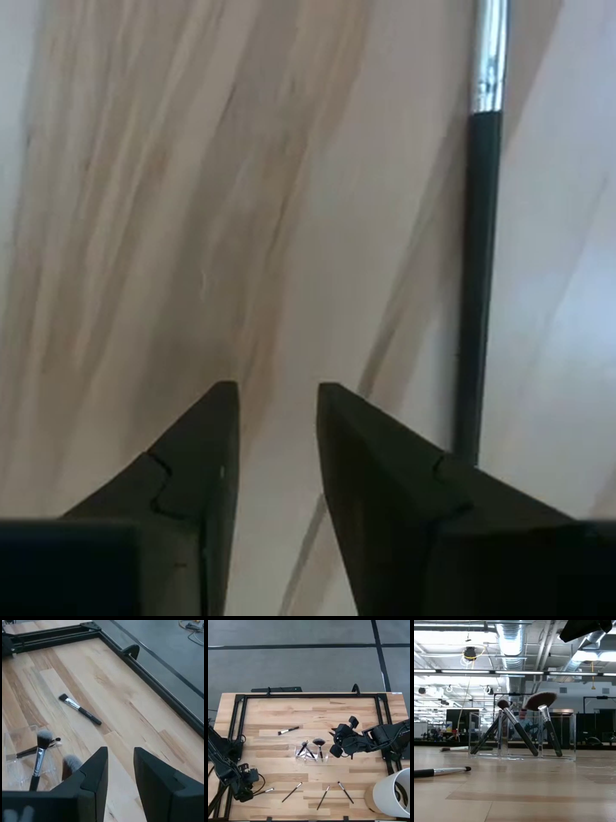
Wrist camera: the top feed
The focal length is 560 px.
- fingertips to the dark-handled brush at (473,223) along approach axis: 1.2 in
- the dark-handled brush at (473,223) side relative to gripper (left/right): right
